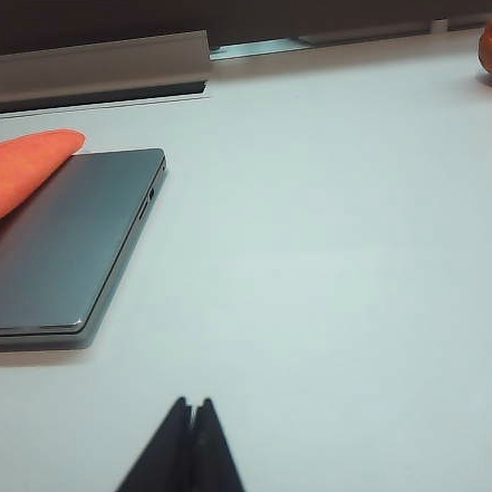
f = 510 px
Query: Is the gripper to the left of the laptop at pixel (31, 288) in the image?
Result: No
